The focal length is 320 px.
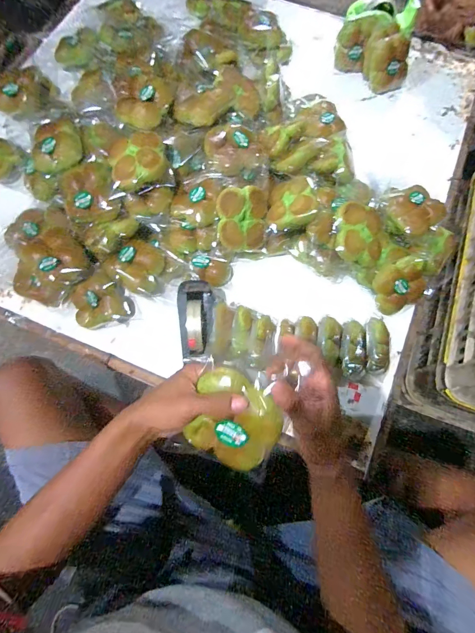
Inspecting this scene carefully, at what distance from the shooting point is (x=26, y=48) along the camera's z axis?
933 millimetres

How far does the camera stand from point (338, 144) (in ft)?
2.275

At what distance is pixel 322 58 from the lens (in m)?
0.929

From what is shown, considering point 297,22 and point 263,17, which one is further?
point 297,22

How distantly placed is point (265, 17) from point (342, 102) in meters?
0.305

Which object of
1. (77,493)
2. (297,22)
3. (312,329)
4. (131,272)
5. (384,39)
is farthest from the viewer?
(297,22)

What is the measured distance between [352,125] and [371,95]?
9.9cm

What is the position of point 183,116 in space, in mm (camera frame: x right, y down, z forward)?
(-112, -415, 654)

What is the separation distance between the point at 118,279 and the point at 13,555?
476 mm

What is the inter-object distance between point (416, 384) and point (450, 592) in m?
0.437

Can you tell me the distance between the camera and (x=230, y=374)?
36.1 centimetres

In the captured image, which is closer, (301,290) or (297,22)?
(301,290)

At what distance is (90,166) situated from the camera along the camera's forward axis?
0.632 metres

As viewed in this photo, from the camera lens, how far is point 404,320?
2.243 feet

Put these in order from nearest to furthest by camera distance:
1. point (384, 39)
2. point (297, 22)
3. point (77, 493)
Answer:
point (77, 493), point (384, 39), point (297, 22)

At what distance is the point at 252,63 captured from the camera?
2.939ft

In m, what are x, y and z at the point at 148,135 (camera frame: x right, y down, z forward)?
(-0.175, -0.357, 0.622)

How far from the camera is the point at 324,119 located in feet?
2.474

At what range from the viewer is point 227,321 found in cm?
59.5

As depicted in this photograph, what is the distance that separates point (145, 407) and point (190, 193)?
1.516 feet

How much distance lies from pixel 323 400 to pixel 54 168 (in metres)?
0.679

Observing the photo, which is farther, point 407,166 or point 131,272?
point 407,166

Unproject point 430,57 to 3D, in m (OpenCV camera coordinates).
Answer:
(0.560, -0.750, 0.914)
